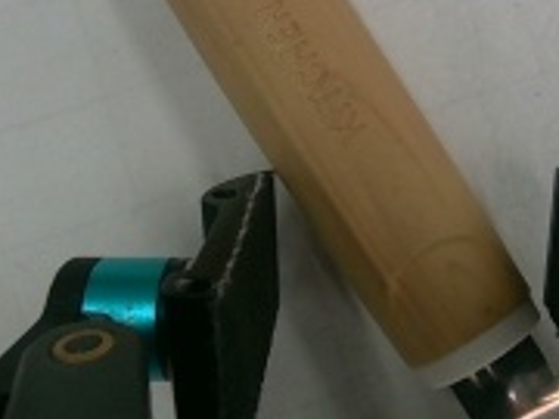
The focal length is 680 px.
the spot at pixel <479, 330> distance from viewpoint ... 8.9 centimetres.
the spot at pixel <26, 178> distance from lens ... 11.8 centimetres.
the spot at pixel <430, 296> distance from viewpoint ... 9.0 centimetres.
